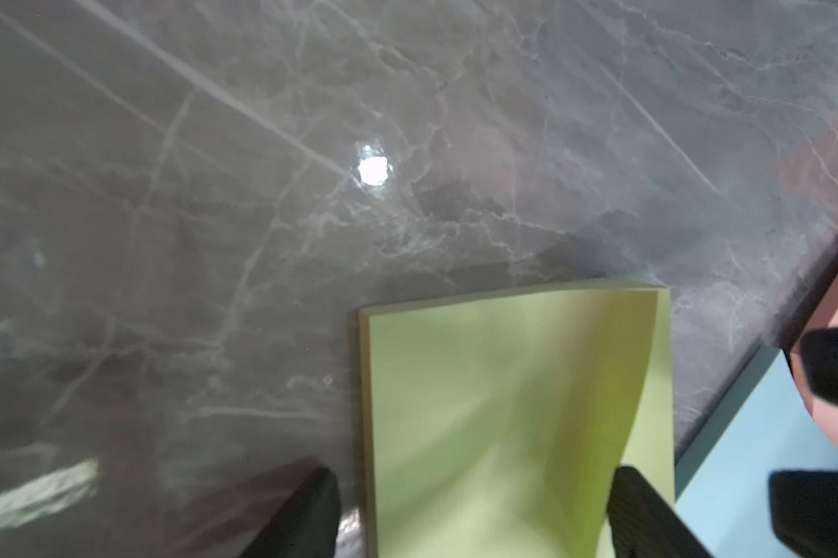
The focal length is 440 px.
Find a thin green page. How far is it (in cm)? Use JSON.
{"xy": [519, 386], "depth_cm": 10.9}
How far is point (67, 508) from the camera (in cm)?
7.9
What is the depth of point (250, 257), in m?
0.090
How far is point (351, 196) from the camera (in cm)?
9.8
